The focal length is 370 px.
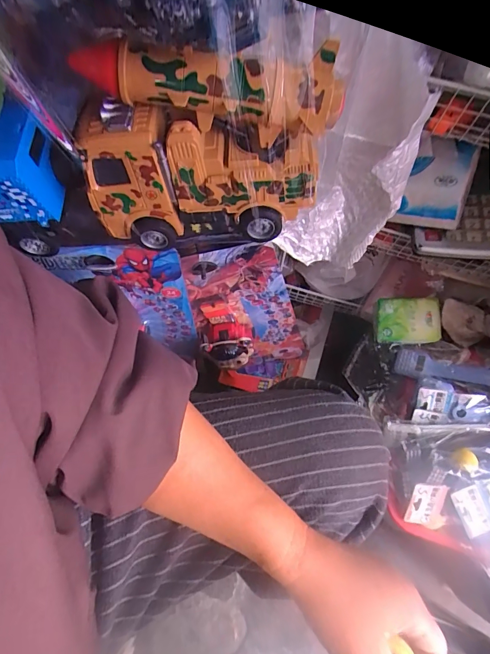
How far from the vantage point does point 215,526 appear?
0.259 metres

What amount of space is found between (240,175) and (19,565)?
0.697 ft

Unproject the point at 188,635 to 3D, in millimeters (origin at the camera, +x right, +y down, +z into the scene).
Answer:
(-95, 521, 627)

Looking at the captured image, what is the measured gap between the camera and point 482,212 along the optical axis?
1.297 feet

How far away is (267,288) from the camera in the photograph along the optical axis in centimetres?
39.0

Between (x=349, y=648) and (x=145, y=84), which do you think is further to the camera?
(x=349, y=648)

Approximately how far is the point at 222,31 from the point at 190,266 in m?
0.209

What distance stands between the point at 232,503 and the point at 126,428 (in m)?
0.091

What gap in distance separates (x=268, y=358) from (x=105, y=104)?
0.412 m

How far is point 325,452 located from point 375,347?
232mm

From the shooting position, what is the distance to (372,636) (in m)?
0.222

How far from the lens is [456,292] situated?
484 millimetres

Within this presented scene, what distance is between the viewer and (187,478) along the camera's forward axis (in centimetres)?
26.2

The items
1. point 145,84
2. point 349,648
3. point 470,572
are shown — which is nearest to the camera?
point 145,84

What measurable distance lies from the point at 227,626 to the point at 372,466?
52.8 cm

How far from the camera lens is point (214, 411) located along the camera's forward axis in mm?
332

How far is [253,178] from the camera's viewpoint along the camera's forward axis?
22.6 centimetres

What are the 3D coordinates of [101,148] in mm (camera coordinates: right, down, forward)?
(-80, -99, 205)

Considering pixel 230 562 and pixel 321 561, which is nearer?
pixel 321 561

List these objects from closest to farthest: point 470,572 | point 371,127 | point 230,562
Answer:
1. point 371,127
2. point 230,562
3. point 470,572

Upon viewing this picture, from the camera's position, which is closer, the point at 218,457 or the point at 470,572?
the point at 218,457

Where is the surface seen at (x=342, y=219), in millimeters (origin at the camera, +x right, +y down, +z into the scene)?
(89, -99, 341)

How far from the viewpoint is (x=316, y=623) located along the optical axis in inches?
9.10
